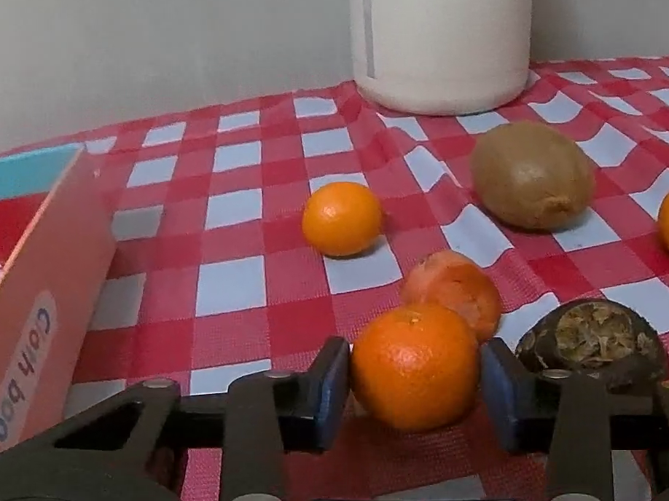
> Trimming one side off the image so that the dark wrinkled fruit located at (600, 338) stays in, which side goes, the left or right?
left
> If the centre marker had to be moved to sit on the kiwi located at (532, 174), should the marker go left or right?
right
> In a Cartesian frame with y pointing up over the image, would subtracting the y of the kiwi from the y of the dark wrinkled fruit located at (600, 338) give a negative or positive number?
negative
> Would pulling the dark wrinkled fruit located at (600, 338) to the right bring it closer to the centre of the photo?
no
